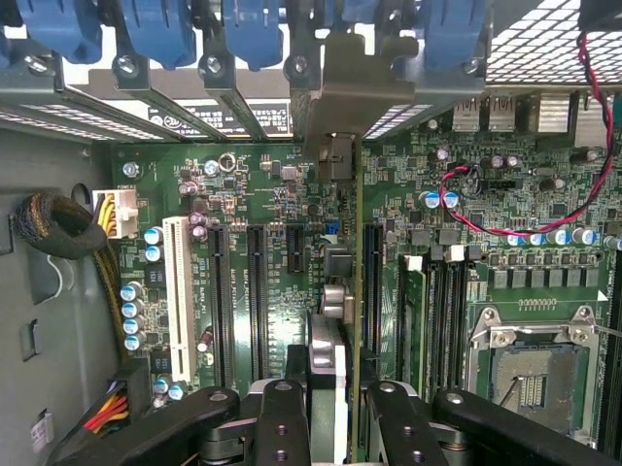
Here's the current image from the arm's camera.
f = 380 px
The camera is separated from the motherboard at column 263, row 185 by 20.2 centimeters.
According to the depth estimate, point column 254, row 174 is 20.1 centimeters from the camera.
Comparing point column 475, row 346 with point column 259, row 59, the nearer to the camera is point column 259, row 59.
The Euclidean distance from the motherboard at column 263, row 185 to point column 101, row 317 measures 11.0 centimeters.
